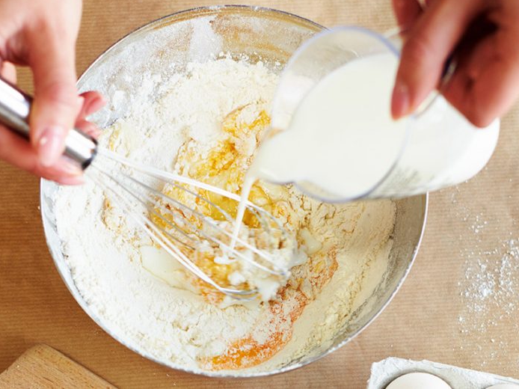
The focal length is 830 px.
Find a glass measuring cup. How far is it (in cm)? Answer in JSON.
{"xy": [419, 135], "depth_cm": 40.0}
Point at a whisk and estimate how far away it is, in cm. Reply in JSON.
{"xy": [117, 174], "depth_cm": 54.3}
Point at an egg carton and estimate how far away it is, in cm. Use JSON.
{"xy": [440, 371], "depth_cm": 51.3}
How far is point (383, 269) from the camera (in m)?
0.516
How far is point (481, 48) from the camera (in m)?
0.384
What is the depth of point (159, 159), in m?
0.550
